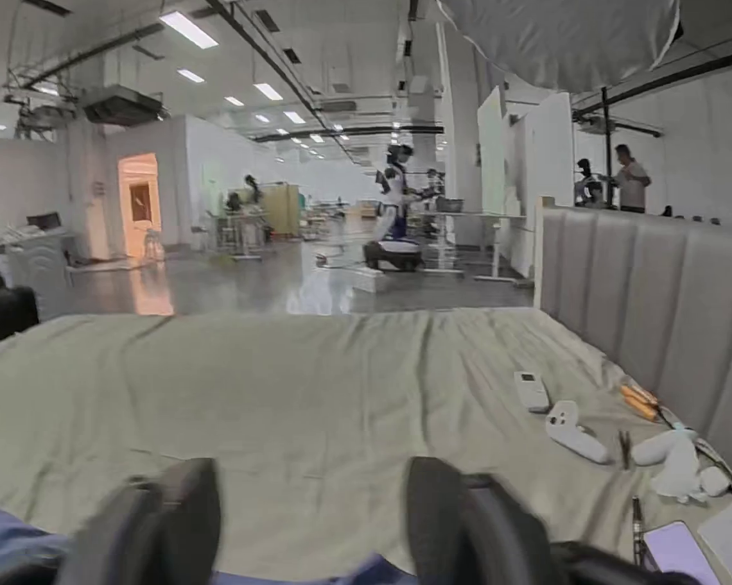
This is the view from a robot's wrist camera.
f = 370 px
* **camera-to-point at column 52, row 194 distance (m):** 5.65
* **farther item, the point at column 38, row 197 vs the point at column 341, row 294:** point at column 38, row 197
* **the point at column 199, row 157 z distance from camera (m):** 6.59
* **proximity winner the point at column 614, row 306 vs the point at column 60, row 265:** point at column 614, row 306
* **distance camera to the point at column 457, row 80 (m):** 5.44
* **estimated 3D distance, the point at column 341, row 294 to the point at column 52, row 194 (m):** 7.10
* **Euclidean distance the point at column 60, row 265 to the point at column 457, row 80 (m):** 6.16
